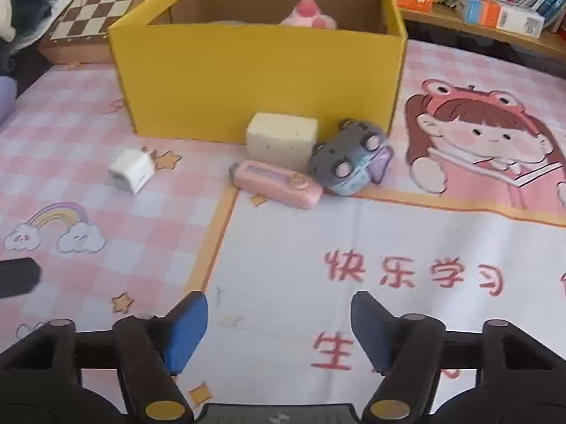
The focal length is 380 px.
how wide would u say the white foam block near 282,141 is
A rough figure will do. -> about 0.05 m
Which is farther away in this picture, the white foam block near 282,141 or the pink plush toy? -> the pink plush toy
